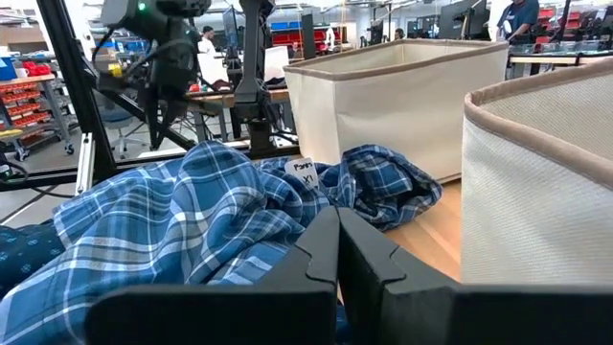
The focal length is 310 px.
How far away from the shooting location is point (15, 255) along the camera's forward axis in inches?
7.83

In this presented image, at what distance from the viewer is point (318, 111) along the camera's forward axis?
1.646 ft

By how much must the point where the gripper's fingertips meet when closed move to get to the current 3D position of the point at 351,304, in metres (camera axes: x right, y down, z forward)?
(0.001, 0.016, -0.028)

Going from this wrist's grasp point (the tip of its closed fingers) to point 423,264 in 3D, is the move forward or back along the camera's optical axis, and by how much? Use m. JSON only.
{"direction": "back", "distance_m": 0.043}

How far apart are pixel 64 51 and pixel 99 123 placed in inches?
6.54

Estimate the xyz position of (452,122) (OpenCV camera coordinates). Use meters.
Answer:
(0.234, -0.083, 0.503)

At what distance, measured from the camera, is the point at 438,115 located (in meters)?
0.49

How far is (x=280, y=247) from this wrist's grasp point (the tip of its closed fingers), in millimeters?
115

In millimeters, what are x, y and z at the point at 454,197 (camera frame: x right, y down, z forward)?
(237, 40, 502)

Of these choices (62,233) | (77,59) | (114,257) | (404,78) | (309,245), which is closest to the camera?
(309,245)

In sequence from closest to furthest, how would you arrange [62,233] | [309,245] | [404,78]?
[309,245] < [62,233] < [404,78]

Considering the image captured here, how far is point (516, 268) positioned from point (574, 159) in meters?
0.10

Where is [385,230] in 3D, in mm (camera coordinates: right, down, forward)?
(107, 79, 433)

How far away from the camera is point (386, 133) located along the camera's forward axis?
1.554ft

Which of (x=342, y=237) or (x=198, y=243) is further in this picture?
(x=198, y=243)

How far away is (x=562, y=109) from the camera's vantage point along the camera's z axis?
0.733 feet

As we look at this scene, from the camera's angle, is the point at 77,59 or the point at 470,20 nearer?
the point at 77,59

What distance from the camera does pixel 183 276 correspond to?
185 millimetres

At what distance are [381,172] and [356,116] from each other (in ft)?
0.31

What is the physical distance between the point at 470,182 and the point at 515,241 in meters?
0.05

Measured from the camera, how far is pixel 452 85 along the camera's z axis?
47.8 cm

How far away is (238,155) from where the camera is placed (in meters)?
0.26

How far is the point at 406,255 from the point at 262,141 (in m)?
0.70

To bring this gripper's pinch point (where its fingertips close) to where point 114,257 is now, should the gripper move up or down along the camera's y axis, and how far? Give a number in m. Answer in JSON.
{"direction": "down", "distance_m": 0.029}

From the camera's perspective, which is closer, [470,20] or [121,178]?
[121,178]

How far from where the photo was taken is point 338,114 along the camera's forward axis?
17.67 inches

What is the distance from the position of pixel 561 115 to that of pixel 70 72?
870 millimetres
